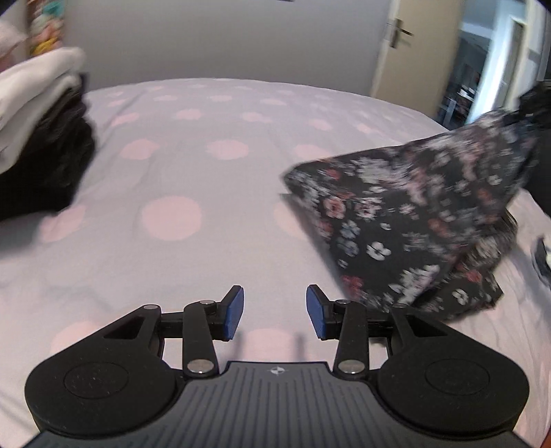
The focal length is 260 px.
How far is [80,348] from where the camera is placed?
0.179 feet

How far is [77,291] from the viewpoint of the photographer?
160 mm

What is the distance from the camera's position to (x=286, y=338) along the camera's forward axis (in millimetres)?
172

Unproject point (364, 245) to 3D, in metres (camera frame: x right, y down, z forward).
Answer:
(0.072, 0.012, 0.208)

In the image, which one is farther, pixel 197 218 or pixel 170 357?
pixel 197 218

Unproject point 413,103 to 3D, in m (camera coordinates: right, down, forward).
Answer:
(1.012, -0.961, 1.560)

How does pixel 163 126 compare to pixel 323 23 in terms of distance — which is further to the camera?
pixel 323 23

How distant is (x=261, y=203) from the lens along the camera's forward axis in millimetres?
277

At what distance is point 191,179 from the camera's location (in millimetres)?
290

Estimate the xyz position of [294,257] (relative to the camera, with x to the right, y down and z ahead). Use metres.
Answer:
(0.015, 0.023, 0.229)

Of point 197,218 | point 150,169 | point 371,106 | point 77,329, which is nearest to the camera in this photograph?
point 77,329

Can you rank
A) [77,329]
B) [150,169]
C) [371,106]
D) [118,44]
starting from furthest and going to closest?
[118,44]
[371,106]
[150,169]
[77,329]

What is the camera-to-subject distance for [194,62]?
130.8cm

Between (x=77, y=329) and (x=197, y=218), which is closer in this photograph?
(x=77, y=329)

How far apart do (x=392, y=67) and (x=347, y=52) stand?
332 millimetres

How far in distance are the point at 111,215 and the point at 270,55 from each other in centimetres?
155.3

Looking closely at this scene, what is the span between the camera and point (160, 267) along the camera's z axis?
0.645ft

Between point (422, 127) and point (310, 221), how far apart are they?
75.4 cm

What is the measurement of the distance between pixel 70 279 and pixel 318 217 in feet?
0.767

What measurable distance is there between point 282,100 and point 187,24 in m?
1.197

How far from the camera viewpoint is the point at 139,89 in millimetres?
597

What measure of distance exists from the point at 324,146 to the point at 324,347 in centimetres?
34.3

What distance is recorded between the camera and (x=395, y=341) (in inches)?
3.08
